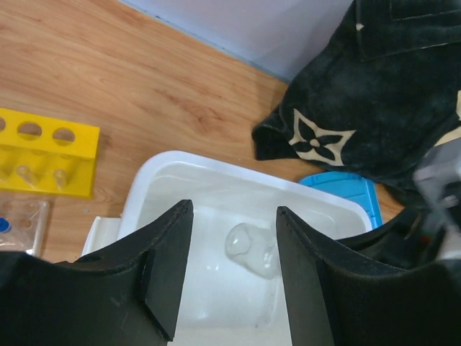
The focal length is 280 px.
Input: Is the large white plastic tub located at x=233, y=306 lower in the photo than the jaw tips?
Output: Yes.
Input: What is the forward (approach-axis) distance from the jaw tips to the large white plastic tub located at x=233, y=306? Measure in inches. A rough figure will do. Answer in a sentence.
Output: Along the gripper's pointing direction, the large white plastic tub located at x=233, y=306 lies ahead of the fingertips by 2 inches.
